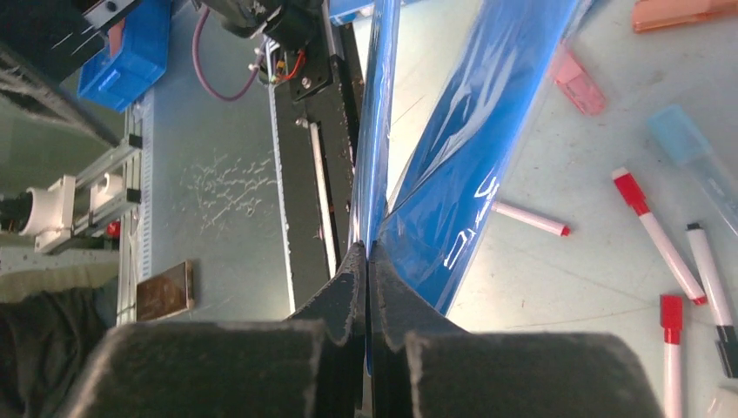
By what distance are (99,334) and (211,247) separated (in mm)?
617

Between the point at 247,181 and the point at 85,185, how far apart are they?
0.56m

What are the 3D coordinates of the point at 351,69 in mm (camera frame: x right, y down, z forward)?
(-28, -186, 498)

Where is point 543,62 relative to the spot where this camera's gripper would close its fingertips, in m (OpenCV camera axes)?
(0.083, -0.087, 0.028)

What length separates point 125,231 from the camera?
0.75 meters

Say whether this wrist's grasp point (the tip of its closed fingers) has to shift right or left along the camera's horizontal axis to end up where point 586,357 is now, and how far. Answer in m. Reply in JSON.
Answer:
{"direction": "right", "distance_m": 0.020}

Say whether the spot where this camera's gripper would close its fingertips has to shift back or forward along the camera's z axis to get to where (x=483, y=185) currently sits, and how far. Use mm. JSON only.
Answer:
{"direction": "forward", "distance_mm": 24}

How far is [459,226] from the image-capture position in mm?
170

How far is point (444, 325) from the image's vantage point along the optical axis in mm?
77

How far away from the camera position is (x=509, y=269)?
1.121 ft

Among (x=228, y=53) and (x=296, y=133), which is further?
(x=228, y=53)

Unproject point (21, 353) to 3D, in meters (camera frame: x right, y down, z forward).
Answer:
(-0.776, 0.320, 0.824)

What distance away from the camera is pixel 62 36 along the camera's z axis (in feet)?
0.66

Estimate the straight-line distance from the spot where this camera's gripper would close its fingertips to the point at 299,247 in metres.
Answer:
0.34

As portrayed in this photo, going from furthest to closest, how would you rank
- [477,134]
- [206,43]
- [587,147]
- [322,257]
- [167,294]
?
[206,43], [167,294], [322,257], [587,147], [477,134]

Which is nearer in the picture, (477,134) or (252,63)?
(477,134)

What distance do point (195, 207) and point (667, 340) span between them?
2.075 feet

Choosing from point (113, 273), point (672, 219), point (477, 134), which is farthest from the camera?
point (113, 273)

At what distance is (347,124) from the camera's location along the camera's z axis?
475mm

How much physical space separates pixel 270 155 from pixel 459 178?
421 mm

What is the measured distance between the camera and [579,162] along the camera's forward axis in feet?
1.07

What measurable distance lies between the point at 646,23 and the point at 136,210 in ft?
2.74

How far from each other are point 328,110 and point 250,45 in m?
0.24

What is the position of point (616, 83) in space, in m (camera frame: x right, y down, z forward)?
(0.210, -0.108, 0.319)

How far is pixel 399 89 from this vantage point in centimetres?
44.3

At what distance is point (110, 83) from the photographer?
0.75m

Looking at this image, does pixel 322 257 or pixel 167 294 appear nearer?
pixel 322 257
